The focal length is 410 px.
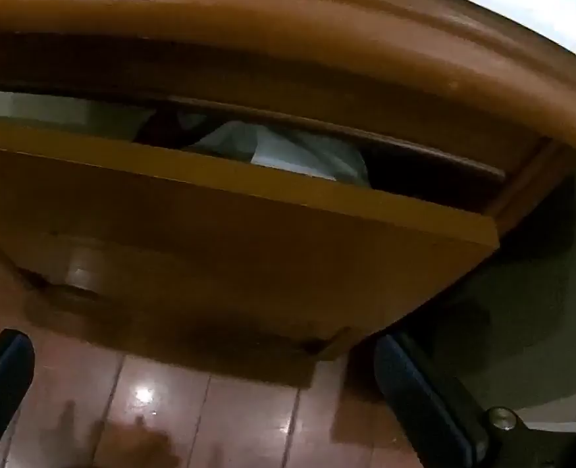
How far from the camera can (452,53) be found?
9.1cm

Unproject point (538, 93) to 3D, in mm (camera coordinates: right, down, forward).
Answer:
(73, -37, 95)

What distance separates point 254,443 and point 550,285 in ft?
1.214

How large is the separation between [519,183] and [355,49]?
13.0 centimetres

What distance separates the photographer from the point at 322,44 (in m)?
0.090

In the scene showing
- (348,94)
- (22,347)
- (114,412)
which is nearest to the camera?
(22,347)

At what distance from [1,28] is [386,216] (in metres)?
0.154

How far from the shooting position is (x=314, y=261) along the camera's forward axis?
20.9 centimetres

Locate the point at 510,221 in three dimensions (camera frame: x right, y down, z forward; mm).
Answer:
(124, -5, 200)

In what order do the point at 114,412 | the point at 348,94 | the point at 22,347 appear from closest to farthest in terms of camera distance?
the point at 22,347
the point at 348,94
the point at 114,412

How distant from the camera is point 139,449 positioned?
42.0 centimetres

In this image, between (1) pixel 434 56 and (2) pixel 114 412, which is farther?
(2) pixel 114 412

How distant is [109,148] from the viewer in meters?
0.155

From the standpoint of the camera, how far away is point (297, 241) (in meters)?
0.190

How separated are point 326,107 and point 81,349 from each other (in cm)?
45.9

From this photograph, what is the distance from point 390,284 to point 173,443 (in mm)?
360

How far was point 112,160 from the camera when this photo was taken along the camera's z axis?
153 millimetres

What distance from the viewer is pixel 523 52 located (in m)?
0.089

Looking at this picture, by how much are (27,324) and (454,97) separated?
1.820 feet

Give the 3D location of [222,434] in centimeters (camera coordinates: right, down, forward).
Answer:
(-6.9, 24.6, 44.9)

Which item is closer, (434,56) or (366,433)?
(434,56)

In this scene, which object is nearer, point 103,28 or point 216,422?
point 103,28

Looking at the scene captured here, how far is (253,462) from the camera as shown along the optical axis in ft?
1.445
